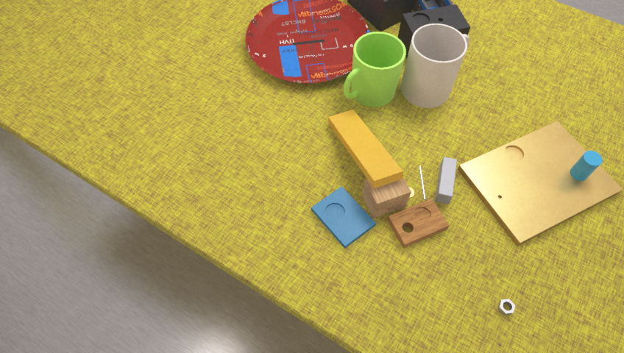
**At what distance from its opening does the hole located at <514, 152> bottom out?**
~0.006 metres

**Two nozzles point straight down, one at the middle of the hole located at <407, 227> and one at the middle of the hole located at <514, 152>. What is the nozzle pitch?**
~0.234 metres

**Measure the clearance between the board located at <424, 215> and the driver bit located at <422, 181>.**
~0.007 metres

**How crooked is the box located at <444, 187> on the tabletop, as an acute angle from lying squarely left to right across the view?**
~76°

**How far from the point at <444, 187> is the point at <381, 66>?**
~0.267 metres

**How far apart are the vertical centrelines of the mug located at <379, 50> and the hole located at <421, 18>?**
~0.147 metres

